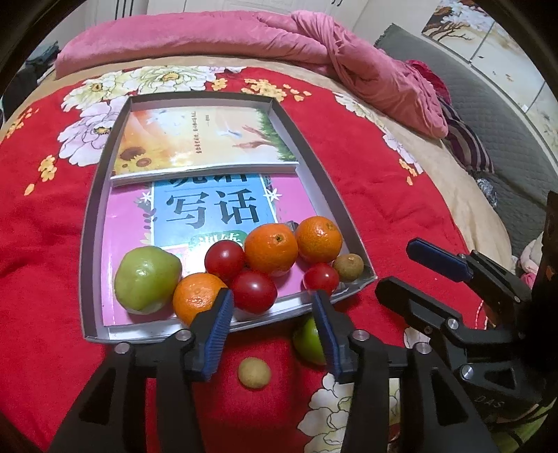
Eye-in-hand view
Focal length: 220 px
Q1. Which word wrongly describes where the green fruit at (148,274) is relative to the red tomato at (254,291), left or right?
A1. Right

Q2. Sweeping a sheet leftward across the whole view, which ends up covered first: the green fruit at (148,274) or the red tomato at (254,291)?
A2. The red tomato

